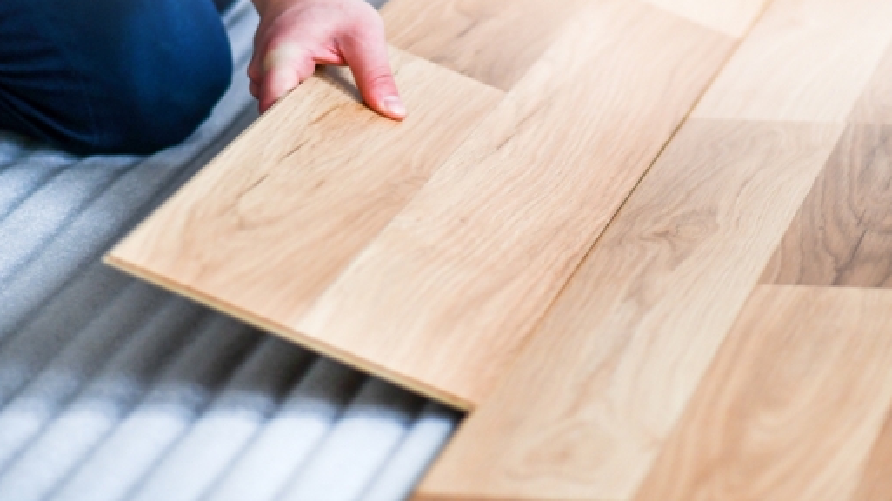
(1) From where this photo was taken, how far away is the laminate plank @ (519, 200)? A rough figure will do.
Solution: It's roughly 110 cm from the lens.
